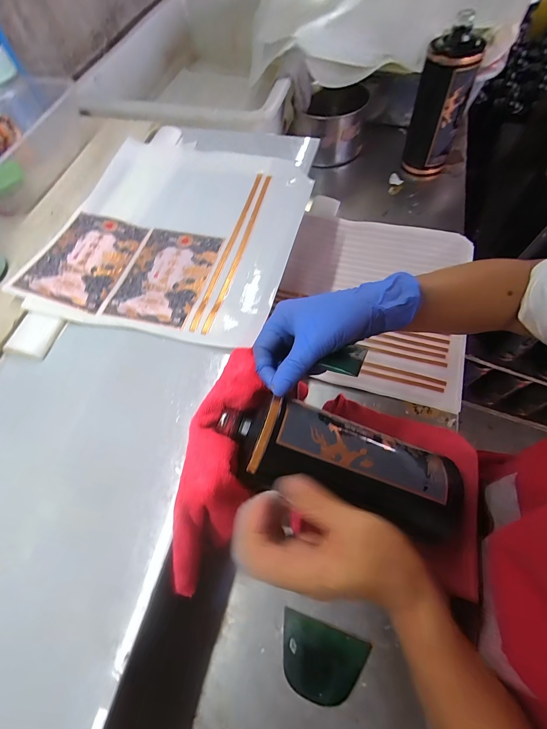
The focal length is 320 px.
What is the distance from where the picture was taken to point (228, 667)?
0.308 metres

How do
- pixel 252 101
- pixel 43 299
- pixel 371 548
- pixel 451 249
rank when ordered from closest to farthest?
pixel 371 548
pixel 43 299
pixel 451 249
pixel 252 101

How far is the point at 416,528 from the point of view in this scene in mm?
254

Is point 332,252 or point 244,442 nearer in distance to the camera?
point 244,442

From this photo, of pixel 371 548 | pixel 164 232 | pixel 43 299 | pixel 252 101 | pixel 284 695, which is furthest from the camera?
pixel 252 101

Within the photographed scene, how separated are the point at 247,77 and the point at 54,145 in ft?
1.567

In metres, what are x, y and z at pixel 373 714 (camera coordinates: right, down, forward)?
(0.087, 0.306, 0.282)

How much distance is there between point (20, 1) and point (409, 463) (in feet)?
2.759

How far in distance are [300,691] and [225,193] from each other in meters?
0.573

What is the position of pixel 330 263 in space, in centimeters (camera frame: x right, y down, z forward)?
(9.0, -16.1, 51.5)

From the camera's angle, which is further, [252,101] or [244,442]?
[252,101]

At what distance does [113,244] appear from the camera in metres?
0.395

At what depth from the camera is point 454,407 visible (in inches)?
15.45

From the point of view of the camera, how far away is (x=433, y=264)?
0.498 metres

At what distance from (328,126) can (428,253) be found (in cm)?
28.8

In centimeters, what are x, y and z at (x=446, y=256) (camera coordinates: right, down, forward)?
(26.5, -16.5, 49.6)

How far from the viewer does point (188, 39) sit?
0.782 meters

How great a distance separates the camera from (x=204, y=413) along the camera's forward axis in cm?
27.8

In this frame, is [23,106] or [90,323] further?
[23,106]

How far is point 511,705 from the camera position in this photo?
0.723 feet

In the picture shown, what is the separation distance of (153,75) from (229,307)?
81.7cm

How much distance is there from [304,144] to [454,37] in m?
0.248

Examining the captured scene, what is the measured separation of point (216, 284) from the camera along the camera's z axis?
0.361m
